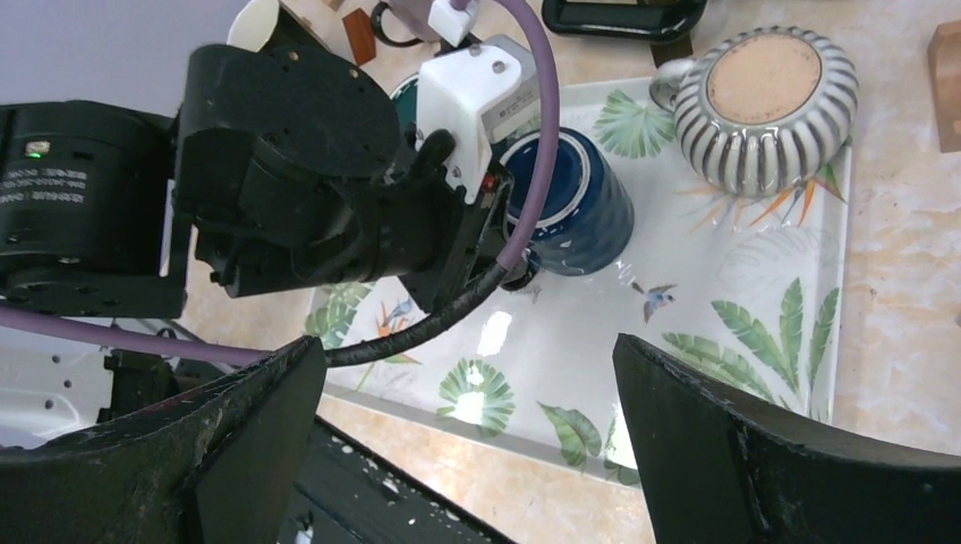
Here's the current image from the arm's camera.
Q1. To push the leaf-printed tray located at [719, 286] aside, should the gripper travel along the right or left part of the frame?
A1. right

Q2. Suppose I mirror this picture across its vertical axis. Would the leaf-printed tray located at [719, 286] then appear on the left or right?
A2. left

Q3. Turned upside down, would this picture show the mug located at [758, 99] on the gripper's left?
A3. yes

